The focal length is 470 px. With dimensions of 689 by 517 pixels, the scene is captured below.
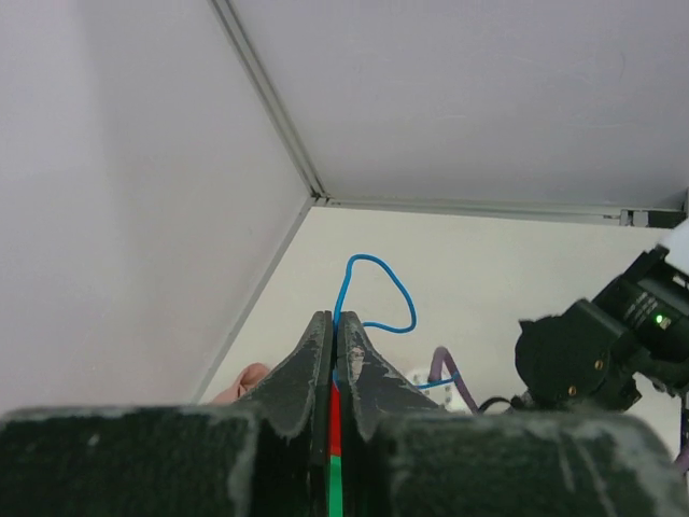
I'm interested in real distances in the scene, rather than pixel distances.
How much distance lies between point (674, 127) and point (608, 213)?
0.170 metres

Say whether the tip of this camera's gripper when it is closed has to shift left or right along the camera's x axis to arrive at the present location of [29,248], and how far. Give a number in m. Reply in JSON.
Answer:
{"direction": "left", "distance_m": 0.401}

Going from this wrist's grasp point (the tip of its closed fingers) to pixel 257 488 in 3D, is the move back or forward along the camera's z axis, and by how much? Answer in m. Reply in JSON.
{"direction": "back", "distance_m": 0.115}

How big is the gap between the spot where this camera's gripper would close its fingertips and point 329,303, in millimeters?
721

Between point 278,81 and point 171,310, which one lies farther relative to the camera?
point 278,81

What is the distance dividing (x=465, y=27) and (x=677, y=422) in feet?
1.975

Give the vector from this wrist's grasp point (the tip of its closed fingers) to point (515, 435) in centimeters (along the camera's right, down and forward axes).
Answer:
(1.5, -0.7, -11.7)

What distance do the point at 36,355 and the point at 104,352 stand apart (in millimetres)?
100

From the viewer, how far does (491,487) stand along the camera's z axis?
0.098 ft

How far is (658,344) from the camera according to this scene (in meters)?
0.317

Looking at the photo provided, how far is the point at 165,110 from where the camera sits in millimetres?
743

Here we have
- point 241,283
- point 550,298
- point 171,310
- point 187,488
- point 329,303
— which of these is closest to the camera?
point 187,488

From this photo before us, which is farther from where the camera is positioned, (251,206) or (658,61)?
(251,206)

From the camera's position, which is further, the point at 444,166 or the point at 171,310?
the point at 444,166

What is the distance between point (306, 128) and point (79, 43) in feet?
1.487

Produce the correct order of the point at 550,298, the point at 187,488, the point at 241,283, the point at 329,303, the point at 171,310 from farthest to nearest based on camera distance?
1. the point at 241,283
2. the point at 329,303
3. the point at 171,310
4. the point at 550,298
5. the point at 187,488

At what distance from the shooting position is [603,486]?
30 millimetres

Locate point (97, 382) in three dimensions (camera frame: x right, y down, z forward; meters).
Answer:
(-0.369, 0.186, 0.688)

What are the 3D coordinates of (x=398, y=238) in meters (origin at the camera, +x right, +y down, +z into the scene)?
(0.106, -0.039, 0.910)

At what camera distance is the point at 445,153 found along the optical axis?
0.889m

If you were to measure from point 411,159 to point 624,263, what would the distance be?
422 millimetres

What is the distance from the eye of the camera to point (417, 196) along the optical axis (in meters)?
1.006

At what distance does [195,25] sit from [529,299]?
71.0 cm

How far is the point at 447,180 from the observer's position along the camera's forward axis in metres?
0.940

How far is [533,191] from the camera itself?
0.878 m

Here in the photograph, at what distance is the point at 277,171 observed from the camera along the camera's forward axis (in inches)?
39.45

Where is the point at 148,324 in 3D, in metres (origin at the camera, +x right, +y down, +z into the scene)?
(-0.321, 0.108, 0.756)
